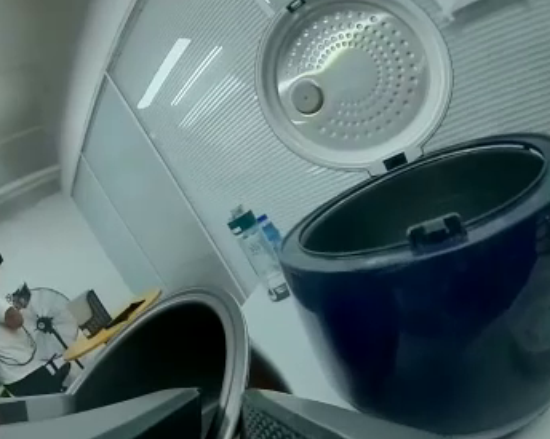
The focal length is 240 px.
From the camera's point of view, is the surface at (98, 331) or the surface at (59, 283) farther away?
surface at (59, 283)

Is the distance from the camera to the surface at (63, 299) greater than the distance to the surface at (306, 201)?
yes

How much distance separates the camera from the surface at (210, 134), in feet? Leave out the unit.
4.4

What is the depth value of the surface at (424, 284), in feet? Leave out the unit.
0.4

